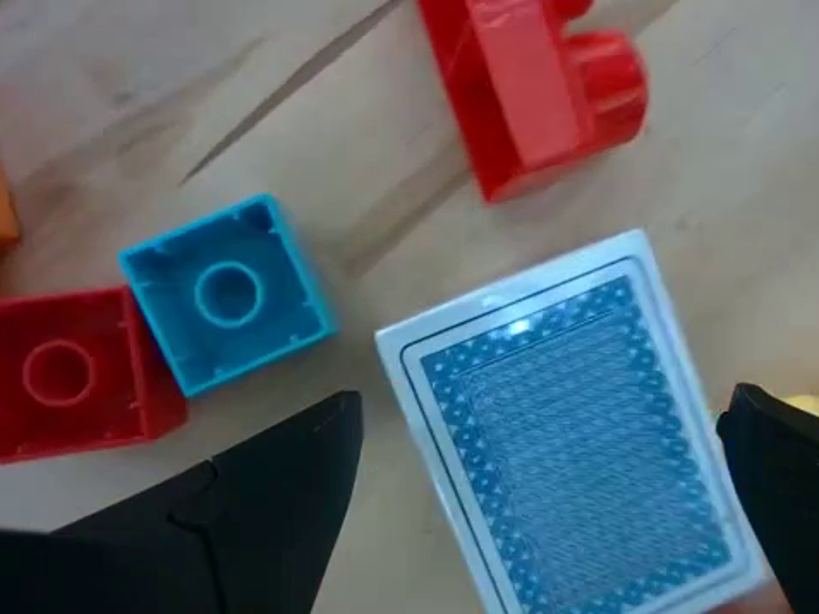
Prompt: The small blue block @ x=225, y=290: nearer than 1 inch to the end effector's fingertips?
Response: no

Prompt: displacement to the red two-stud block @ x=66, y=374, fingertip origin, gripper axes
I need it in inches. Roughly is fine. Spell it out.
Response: left: four inches / up: zero inches / forward: zero inches

